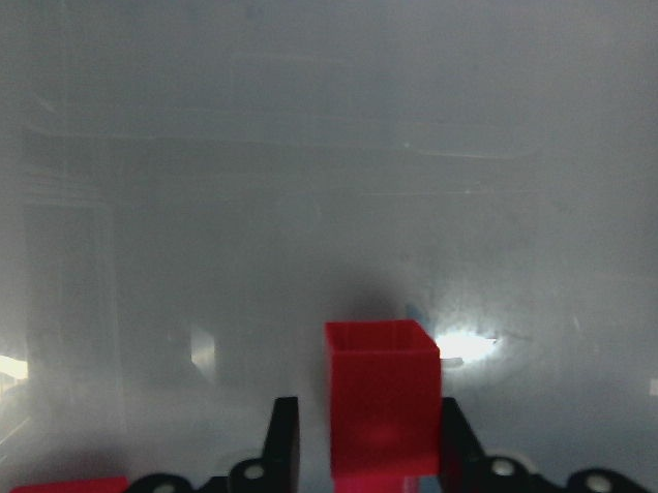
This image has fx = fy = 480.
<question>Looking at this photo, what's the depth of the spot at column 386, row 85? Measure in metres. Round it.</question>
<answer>~0.16 metres</answer>
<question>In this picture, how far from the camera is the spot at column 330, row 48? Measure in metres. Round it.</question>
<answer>~0.16 metres</answer>
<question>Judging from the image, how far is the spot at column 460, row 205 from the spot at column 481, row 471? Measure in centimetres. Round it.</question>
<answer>~9 centimetres</answer>
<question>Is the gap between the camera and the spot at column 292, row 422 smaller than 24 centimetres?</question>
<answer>Yes</answer>
